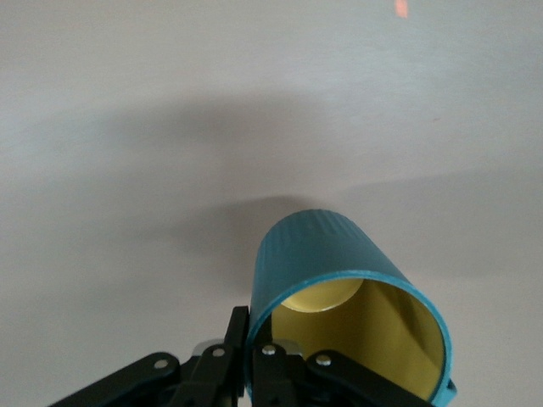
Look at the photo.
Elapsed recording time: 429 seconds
Of pixel (79,304) and pixel (108,175), which sits deeper in the scene? Answer: pixel (79,304)
Less than 500 mm from the camera: is that where pixel (358,114) is? Return a boolean. Answer: true
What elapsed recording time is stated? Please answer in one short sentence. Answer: The stated elapsed recording time is 429 seconds.
Find the depth of pixel (383,114). In mm, please. A rough figure will do. Answer: 235 mm
Does the cup @ (327,255) lie beyond 70 mm of the camera? Return a boolean. Answer: true
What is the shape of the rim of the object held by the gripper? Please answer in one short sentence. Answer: The rim is round.
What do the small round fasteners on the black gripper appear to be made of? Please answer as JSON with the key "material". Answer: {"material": "metal"}
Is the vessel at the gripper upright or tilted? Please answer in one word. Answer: Tilted
